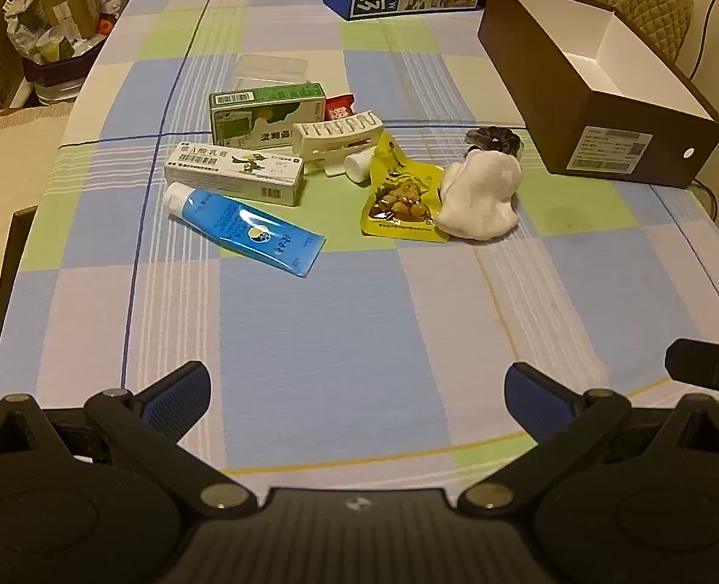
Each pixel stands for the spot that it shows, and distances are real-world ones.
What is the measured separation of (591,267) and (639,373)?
0.115m

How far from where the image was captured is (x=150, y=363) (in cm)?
29.9

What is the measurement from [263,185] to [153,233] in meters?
0.105

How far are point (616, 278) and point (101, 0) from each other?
1.928m

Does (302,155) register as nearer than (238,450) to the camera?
No

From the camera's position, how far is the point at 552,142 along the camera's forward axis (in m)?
0.461

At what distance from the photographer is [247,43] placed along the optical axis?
55.2cm

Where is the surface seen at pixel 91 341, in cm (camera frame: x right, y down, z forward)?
(-20.2, 4.1, 30.0)

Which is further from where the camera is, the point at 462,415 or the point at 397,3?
the point at 397,3

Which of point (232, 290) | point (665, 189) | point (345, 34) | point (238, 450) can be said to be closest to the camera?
point (238, 450)

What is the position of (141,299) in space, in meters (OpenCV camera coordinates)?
(-0.170, 0.008, 0.326)

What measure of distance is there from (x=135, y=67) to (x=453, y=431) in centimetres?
57.3

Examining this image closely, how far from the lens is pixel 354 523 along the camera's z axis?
57mm

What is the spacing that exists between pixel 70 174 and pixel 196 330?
9.51 inches

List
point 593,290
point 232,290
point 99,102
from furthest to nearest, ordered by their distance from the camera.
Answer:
point 99,102 > point 593,290 > point 232,290

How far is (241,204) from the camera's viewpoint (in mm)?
373

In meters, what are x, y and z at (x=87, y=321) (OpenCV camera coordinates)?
(-0.212, 0.026, 0.309)

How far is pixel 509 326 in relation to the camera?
352mm

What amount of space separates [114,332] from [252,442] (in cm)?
13.5

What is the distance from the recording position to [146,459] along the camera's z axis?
0.226 feet

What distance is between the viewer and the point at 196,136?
43.8cm

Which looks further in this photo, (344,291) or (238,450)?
(344,291)

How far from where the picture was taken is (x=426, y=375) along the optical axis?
32.2cm
